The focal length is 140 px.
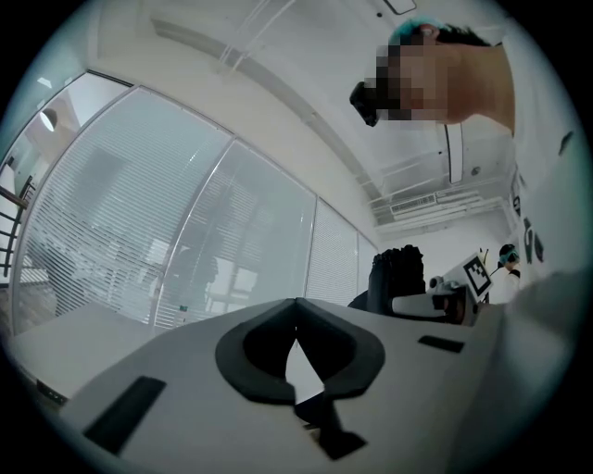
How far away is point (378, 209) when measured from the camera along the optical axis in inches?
127.07

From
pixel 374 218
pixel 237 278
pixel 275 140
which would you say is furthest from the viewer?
pixel 374 218

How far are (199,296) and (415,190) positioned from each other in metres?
3.924

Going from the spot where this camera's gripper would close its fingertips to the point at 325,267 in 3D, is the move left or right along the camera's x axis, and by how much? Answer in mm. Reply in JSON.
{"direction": "right", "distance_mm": 327}

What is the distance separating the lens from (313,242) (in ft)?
4.909

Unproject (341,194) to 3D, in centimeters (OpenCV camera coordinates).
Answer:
(74.8, -68.5, 220.9)

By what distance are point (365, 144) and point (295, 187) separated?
1683 millimetres

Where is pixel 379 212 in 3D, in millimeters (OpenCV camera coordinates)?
(2169, -616, 3313)

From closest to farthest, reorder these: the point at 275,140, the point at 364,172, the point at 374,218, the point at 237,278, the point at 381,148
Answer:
the point at 237,278, the point at 275,140, the point at 381,148, the point at 364,172, the point at 374,218

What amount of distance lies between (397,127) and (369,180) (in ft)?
4.239

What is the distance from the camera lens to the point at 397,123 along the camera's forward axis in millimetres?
1518

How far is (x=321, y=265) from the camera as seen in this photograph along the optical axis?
1503mm

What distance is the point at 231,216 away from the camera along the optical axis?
95.5 cm

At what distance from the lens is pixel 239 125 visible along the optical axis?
111.8 cm

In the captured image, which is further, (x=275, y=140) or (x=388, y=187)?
(x=388, y=187)

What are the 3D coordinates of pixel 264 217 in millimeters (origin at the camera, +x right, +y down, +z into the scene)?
(-267, -159, 1150)

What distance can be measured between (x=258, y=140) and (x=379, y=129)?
1907 millimetres

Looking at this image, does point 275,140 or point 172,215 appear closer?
point 172,215

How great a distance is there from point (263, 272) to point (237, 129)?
1.357m

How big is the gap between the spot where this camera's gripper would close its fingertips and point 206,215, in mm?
967

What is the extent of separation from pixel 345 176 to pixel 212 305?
2785 millimetres

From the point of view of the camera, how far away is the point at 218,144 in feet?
3.122

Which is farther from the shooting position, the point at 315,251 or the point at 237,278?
the point at 315,251

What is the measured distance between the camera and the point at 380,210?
10.618 feet

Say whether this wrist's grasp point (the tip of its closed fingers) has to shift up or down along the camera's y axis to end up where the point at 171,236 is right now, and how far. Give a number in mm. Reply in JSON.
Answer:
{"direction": "up", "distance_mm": 50}

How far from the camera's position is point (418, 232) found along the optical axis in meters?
2.829

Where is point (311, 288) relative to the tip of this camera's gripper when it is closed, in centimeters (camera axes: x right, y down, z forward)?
(14.6, 47.0, 122.6)
